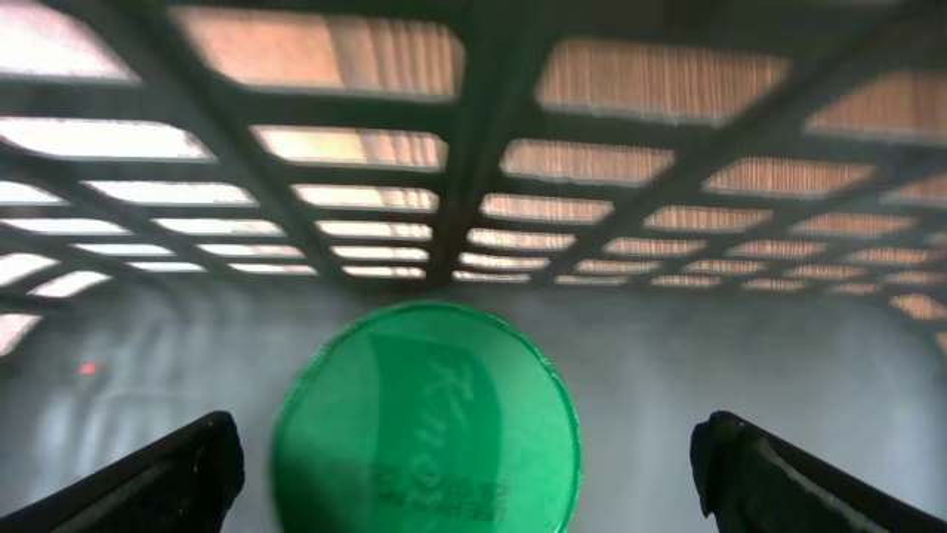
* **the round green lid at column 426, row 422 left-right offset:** 0.010 m left
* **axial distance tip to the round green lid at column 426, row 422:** 0.010 m
